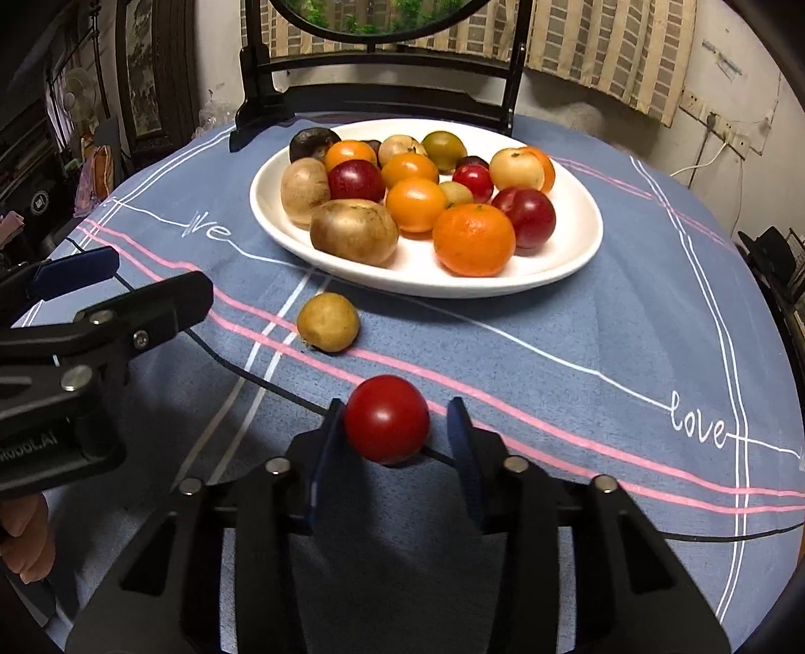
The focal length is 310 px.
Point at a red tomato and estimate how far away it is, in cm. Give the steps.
Location: (387, 418)
Edge pixels: (355, 388), (417, 451)
Apparent span = sqrt((417 - 355)**2 + (451 - 388)**2) = 88 px
True span ~ 3.1 cm
Depth = focal length * true span / apparent span = 310 * 3.1 / 88 = 10.9 cm
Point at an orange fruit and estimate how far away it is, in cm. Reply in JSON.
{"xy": [473, 237], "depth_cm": 14.4}
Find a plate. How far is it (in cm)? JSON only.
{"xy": [417, 280], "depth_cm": 12.3}
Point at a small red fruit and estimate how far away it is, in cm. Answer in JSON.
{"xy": [529, 210], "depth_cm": 15.5}
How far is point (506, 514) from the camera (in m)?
0.063
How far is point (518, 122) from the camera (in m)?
0.373
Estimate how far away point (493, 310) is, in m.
0.161
